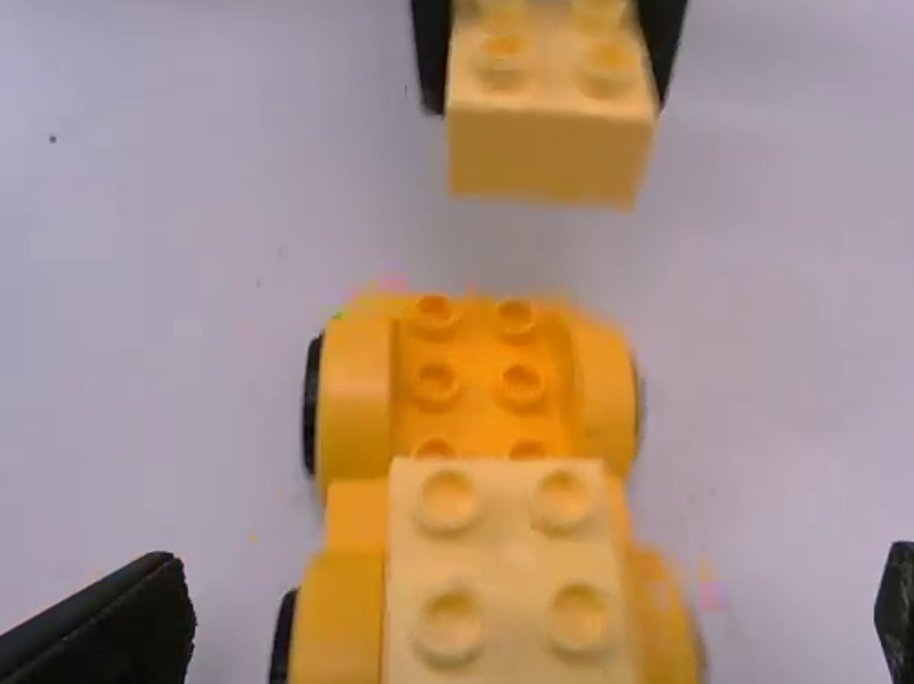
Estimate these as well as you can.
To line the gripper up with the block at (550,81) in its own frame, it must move 0.058 metres up.
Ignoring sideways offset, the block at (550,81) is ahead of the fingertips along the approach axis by 0.049 metres.
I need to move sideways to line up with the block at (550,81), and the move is 0.003 metres to the right.
